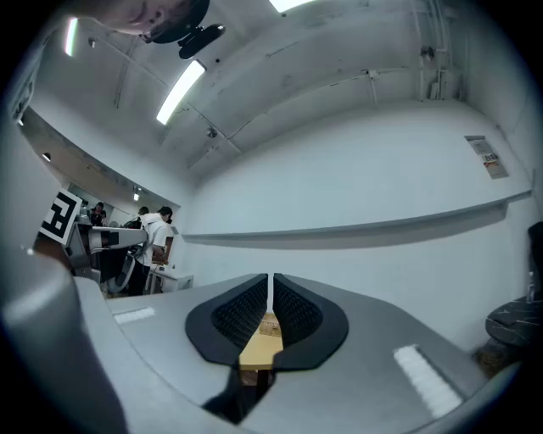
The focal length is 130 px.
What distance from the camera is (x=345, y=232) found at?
3.248ft

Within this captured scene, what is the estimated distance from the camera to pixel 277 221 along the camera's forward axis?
1230mm

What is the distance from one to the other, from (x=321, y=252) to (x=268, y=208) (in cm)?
68.9

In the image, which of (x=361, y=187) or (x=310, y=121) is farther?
(x=310, y=121)

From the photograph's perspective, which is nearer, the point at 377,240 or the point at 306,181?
the point at 377,240

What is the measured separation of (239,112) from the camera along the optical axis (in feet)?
5.678

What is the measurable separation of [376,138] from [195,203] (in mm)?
3211

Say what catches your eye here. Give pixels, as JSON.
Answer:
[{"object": "thin slit", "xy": [269, 278]}]

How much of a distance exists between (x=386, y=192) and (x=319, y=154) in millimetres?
785

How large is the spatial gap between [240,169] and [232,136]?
58.0 centimetres

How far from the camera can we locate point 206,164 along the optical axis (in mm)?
2626

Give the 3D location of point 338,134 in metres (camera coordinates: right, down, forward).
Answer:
(0.776, -0.916, 1.254)

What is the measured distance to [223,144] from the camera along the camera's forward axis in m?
2.097

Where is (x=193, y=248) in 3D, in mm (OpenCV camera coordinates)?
(-1480, 678, 2158)

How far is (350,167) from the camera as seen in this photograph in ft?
3.389

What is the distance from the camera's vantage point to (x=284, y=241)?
1.269 meters

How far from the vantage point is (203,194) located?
2.494m
